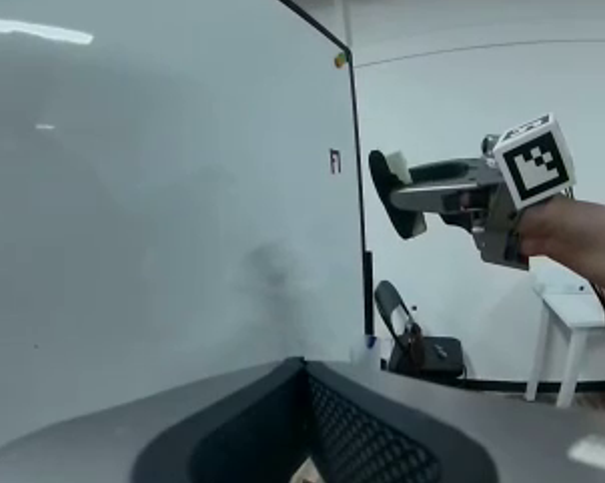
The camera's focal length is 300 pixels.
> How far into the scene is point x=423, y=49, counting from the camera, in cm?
162.2 cm
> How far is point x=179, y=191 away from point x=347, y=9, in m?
2.187 m
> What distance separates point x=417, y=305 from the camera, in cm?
183.1 cm
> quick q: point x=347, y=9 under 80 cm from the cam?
No
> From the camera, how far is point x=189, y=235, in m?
0.357 m
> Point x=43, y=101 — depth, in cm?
20.2 cm
